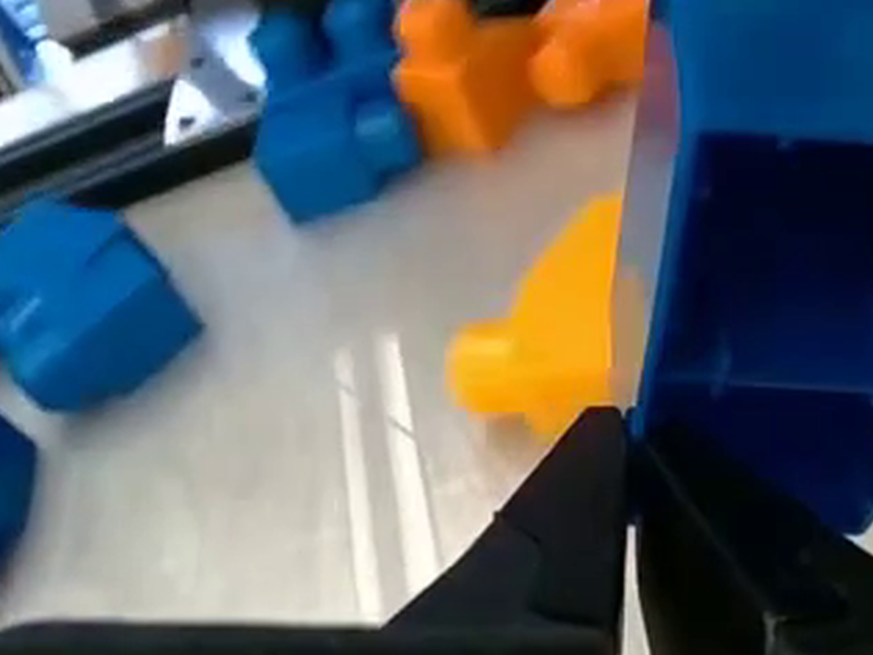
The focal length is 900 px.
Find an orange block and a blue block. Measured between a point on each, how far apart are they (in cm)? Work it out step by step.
Orange block: pixel (465, 92), depth ≈ 31.9 cm
Blue block: pixel (871, 109), depth ≈ 7.0 cm
Gap across the image ≈ 7.5 cm
Depth gap = 31.9 - 7.0 = 24.9 cm
Total distance = √(gap across the image² + depth gap²) = √(7.5² + 24.9²) = 26.0 cm
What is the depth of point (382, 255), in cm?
31.6
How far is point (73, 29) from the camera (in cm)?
290.0
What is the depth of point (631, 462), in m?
0.091
